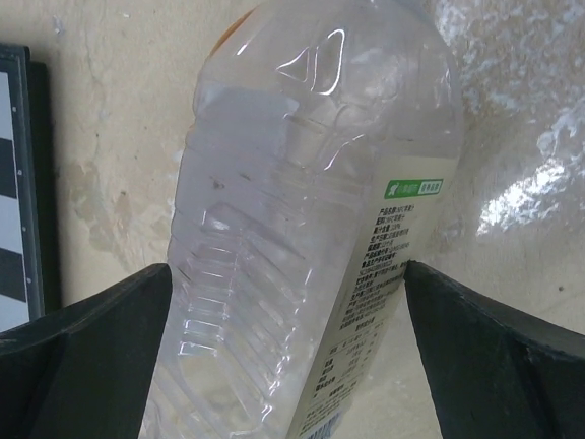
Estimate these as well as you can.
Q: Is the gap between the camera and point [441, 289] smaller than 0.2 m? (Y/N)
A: Y
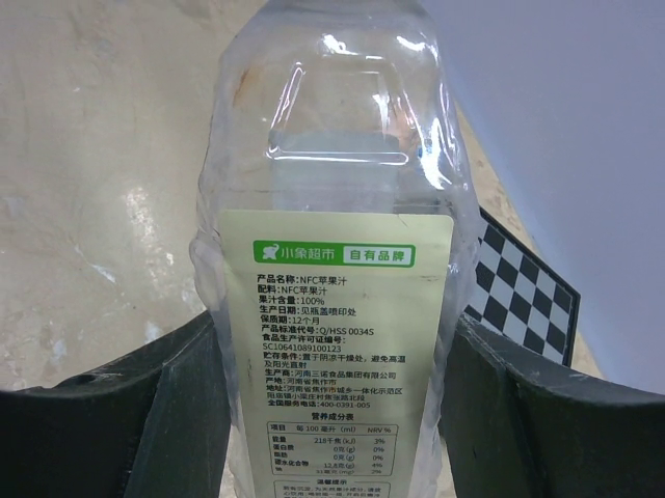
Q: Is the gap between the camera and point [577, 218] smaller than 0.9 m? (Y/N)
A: Y
